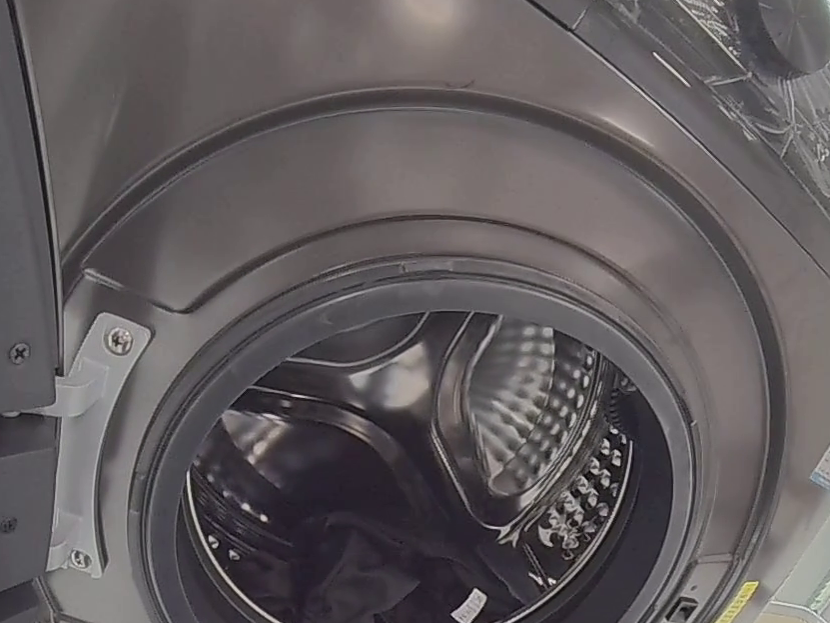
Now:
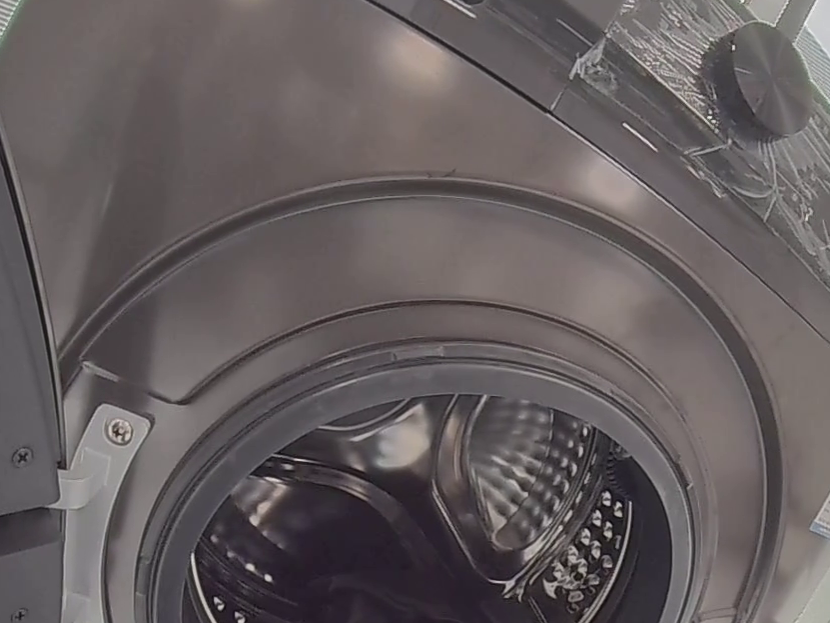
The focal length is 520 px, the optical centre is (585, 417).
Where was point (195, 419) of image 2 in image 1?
[197, 329]
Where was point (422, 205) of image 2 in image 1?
[438, 117]
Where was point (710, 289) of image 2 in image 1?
[723, 222]
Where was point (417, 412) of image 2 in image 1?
[419, 352]
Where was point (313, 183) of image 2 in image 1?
[328, 89]
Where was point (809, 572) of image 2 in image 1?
[804, 527]
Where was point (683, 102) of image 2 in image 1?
[705, 31]
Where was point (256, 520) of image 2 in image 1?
[252, 459]
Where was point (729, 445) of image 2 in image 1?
[734, 385]
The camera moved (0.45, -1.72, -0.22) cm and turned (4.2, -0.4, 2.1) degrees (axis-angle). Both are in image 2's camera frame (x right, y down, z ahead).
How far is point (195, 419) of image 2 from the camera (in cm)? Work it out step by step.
Same point in image 1: (197, 329)
Lens distortion: too large to triangulate
Depth by eye ≈ 18.3 cm
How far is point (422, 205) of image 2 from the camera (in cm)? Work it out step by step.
Same point in image 1: (438, 117)
Lens distortion: too large to triangulate
Depth by eye ≈ 19.5 cm
